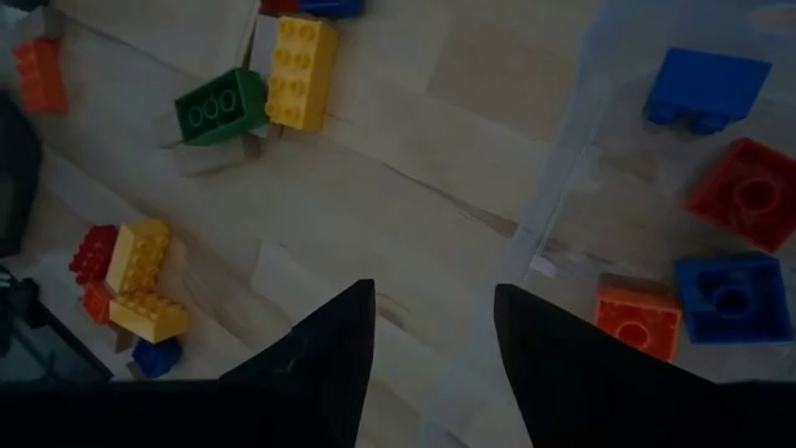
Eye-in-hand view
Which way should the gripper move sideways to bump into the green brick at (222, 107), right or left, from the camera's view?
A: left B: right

A

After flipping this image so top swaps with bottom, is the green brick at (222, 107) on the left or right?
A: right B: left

B

